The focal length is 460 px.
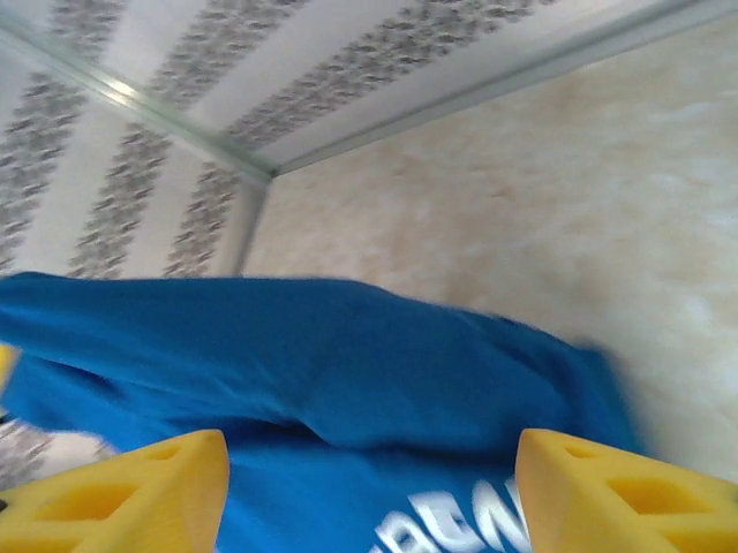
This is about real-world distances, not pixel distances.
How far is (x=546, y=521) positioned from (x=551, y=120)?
382mm

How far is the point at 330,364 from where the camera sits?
202 millimetres

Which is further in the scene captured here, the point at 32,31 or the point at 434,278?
the point at 32,31

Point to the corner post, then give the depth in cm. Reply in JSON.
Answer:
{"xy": [231, 152], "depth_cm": 82.6}

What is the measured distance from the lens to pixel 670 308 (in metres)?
0.274

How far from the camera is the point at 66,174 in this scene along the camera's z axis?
2.234 feet

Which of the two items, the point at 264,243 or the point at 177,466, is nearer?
the point at 177,466

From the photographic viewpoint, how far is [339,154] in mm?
663

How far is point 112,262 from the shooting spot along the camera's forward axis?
0.723m

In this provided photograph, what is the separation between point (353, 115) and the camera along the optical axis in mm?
635

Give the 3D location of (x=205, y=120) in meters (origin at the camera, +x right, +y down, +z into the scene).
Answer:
(-0.278, -0.274, 0.767)

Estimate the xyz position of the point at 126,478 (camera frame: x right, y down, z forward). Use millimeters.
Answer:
(-38, 31, 70)

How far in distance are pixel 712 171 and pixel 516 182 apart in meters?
0.145

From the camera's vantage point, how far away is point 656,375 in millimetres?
268

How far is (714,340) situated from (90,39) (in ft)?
2.581

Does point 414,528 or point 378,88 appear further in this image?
point 378,88

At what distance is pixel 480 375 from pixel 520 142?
263mm

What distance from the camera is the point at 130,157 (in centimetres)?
73.8
